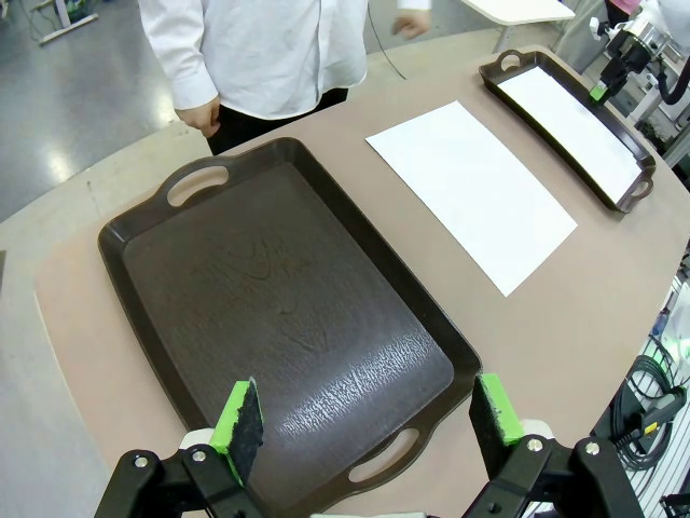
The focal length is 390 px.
checking depth order, the point at (622,242) or the point at (10,316) nearer the camera? Answer: point at (622,242)
In this image, is the point at (235,40) over 300 mm away from the camera? Return a boolean. Answer: True
Please tell me the depth of the point at (314,90) as seen from the camera. [mm] Answer: 688
I want to know how far the point at (501,370) is from the camera. [mm] Answer: 429
distance camera the point at (190,229)
[mm] Answer: 443
What's the distance to the point at (649,422) from the camera position? [mm] Answer: 521
Tell me how far it is between the point at (10,316) and the point at (314,90). [mm] Answer: 1467
